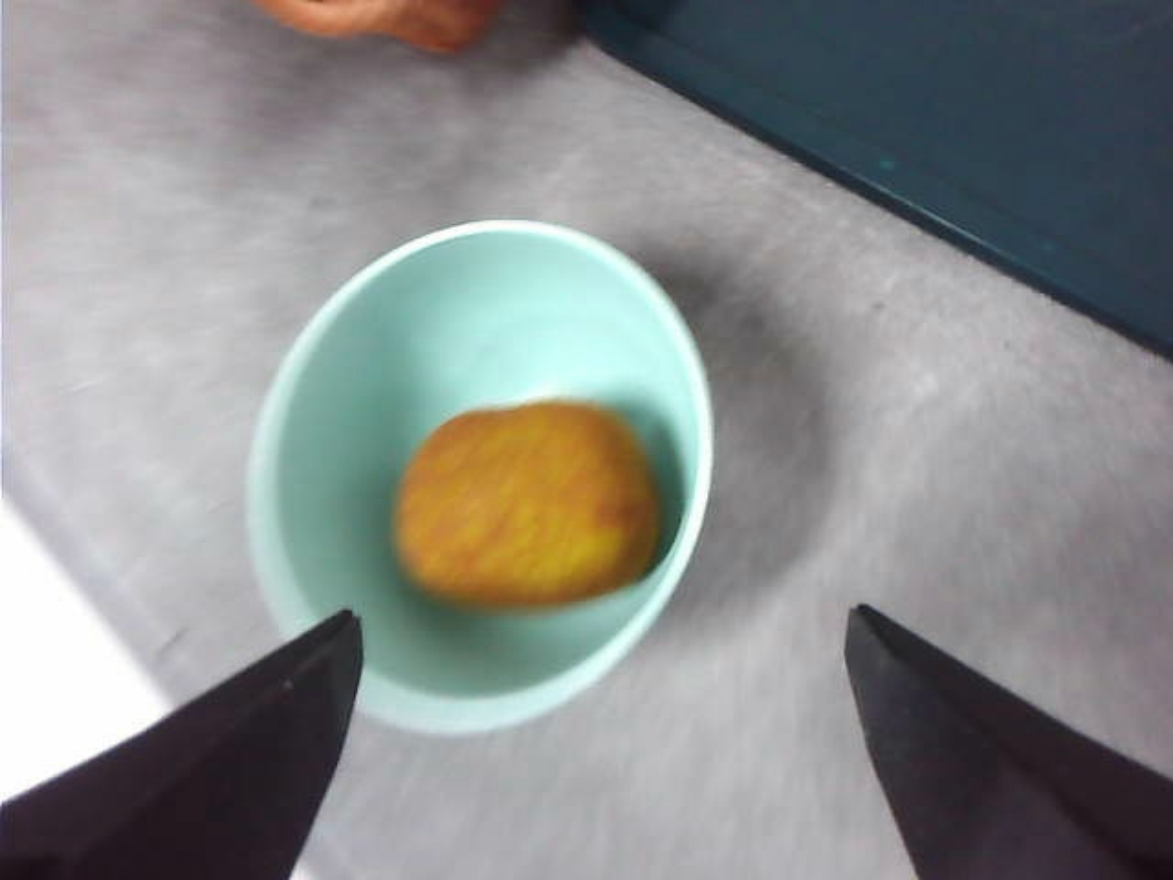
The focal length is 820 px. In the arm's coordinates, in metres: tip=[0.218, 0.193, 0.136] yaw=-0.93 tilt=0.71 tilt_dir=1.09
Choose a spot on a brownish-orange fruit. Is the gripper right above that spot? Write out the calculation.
Brownish-orange fruit: at (526, 505)
Spot straight below the gripper: (744, 646)
Offset right in the image ≈ -0.044 m
Offset up in the image ≈ 0.033 m
Image right, in the arm's axes = (cos(yaw), sin(yaw)) = (cos(-0.93), sin(-0.93)) = (0.598, -0.802)
Image up, in the arm's axes = (-sin(yaw), cos(yaw)) = (0.802, 0.598)
Move = offset right × image right + offset up × image up = -0.044 × (0.598, -0.802) + 0.033 × (0.802, 0.598) = (0.000, 0.055) m
Target = tip + move = (0.218, 0.193) + (0.000, 0.055) = (0.218, 0.248) m
Length of the move = √(0.000² + 0.055²) = 0.055 m
Lined up (within 0.02 m)? 0.055 ≥ 0.02, so no
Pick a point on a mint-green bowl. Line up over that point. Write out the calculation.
Mint-green bowl: at (495, 312)
Spot straight below the gripper: (744, 646)
Offset right in the image ≈ -0.063 m
Offset up in the image ≈ 0.093 m
Image right, in the arm's axes = (cos(yaw), sin(yaw)) = (cos(-0.93), sin(-0.93)) = (0.598, -0.802)
Image up, in the arm's axes = (-sin(yaw), cos(yaw)) = (0.802, 0.598)
Move = offset right × image right + offset up × image up = -0.063 × (0.598, -0.802) + 0.093 × (0.802, 0.598) = (0.037, 0.106) m
Target = tip + move = (0.218, 0.193) + (0.037, 0.106) = (0.255, 0.299) m
Length of the move = √(0.037² + 0.106²) = 0.112 m
Lined up before moving (within 0.02 m)? 0.112 ≥ 0.02, so no
